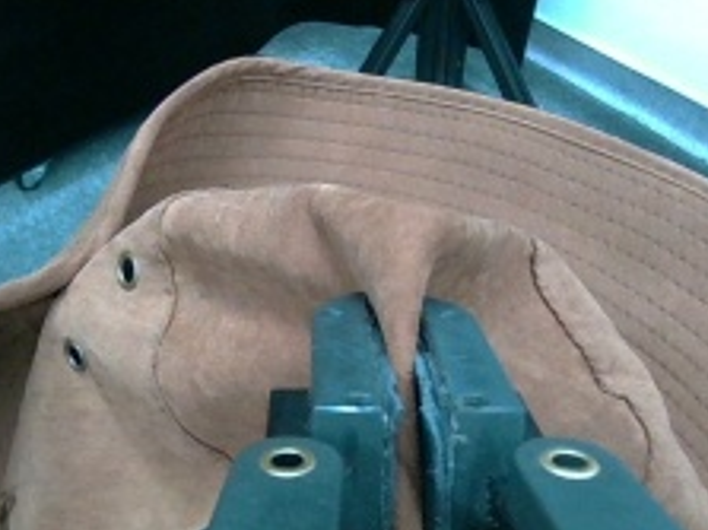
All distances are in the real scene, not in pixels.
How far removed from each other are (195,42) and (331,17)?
0.38 m

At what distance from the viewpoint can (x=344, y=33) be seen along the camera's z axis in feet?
5.44

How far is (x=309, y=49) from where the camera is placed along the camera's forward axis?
1.62 metres

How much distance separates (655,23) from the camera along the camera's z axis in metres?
1.44

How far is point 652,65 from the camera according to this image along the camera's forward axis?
4.933 feet

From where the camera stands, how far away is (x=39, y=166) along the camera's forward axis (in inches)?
56.72

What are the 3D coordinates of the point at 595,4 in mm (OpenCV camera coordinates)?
(509, -550, 1515)

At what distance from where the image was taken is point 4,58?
3.922 feet

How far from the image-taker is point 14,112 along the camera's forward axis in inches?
50.24

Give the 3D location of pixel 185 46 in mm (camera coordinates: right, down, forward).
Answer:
(-352, -455, 1453)

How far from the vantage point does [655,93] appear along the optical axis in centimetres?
151.9

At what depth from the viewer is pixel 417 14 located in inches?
50.44

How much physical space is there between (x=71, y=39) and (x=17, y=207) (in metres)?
0.36

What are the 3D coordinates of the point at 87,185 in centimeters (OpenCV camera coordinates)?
(-55.7, -16.5, 142.9)
